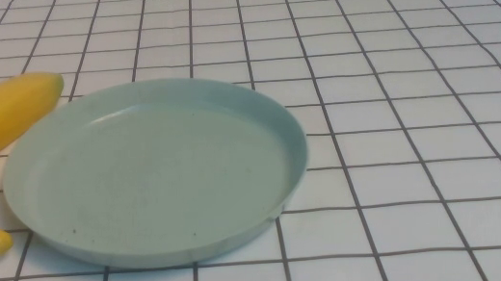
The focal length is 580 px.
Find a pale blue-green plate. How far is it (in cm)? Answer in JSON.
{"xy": [156, 168], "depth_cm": 37.4}
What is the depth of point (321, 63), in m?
0.483
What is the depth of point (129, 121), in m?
0.416
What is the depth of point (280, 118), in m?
0.391
